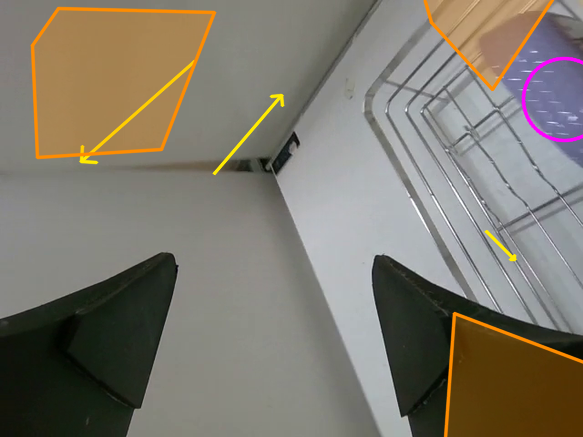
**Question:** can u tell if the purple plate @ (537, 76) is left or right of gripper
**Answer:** right

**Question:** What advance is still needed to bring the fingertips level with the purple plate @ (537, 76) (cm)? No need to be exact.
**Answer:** 13 centimeters

